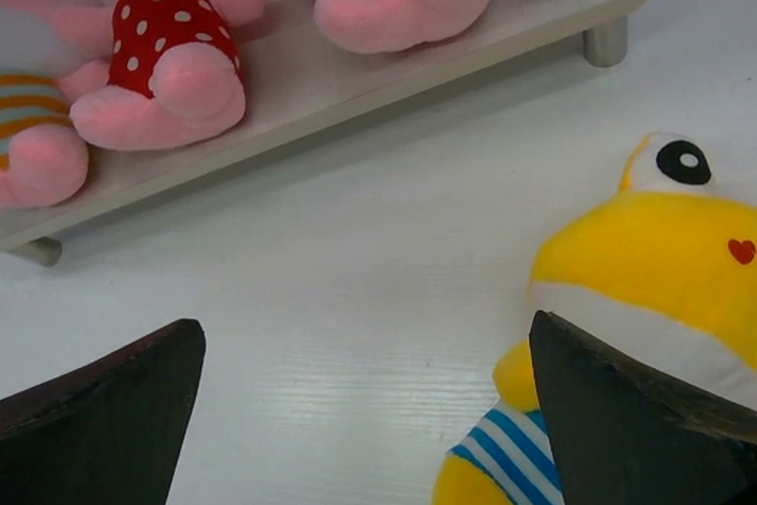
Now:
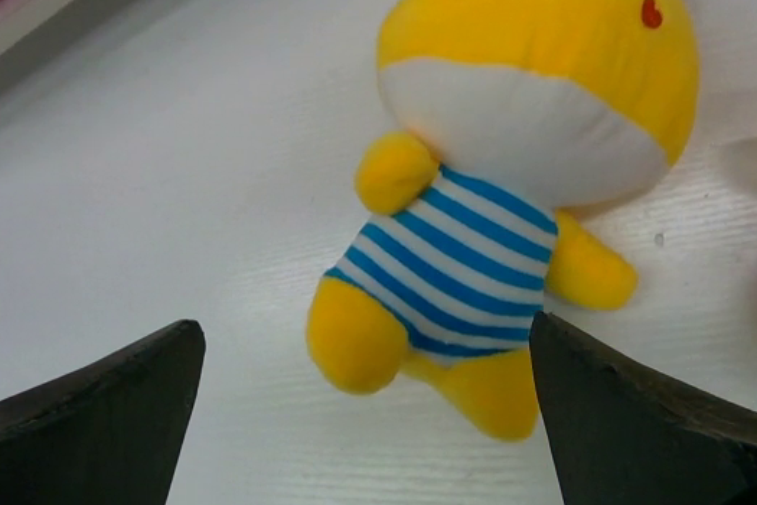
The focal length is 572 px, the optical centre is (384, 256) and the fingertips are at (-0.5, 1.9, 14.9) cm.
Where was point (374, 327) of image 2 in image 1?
out of view
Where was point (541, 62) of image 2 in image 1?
[689, 316]
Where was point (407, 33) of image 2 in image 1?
[566, 261]
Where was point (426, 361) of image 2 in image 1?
out of view
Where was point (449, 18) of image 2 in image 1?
[608, 258]
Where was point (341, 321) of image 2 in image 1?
[464, 502]
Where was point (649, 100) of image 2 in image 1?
out of view
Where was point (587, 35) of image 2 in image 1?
[732, 301]
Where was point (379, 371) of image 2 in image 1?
out of view
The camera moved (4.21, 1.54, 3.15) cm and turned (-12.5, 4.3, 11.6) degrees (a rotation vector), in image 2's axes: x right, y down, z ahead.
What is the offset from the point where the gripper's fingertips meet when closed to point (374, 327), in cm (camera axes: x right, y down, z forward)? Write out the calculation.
Same point in image 1: out of view, so can't triangulate
Estimated depth ≈ 19.6 cm
Right of the camera = (x - centre x) * depth / focal length = (374 - 384) * 19.6 / 572 = -0.3 cm
Down from the camera = (y - centre y) * depth / focal length = (327 - 256) * 19.6 / 572 = 2.4 cm
From the fingertips = (right, down, depth) - fingertips = (-0.3, 2.4, 19.6) - (-0.5, 1.9, 14.9) = (0.2, 0.5, 4.7) cm
If I closed now, would that point be between the fingertips? no
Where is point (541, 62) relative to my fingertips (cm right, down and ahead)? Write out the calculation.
Same point in image 1: (689, 316)
Lens distortion: small
With the camera's turn undone = (689, 316) rotated by (12.5, -4.3, -11.6) degrees = (633, 135)
Shift in x = 633 - 541 = 92 px
Pixels from centre = 633 - 384 = 249 px
Depth = (focal length * move right - pixels from centre * move ahead) / shift = (572 * 4.21 - 249 * 3.15) / 92 = (2408.12 - 784.35) / 92 = 1623.77 / 92 = 17.6 cm
Right of the camera = (x - centre x) * depth / focal length = (541 - 384) * 17.6 / 572 = 4.8 cm
Down from the camera = (y - centre y) * depth / focal length = (62 - 256) * 17.6 / 572 = -6.0 cm
From the fingertips = (right, down, depth) - fingertips = (4.8, -6.0, 17.6) - (-0.5, 1.9, 14.9) = (5.3, -7.9, 2.7) cm
If I closed now, would that point be between the fingertips? no
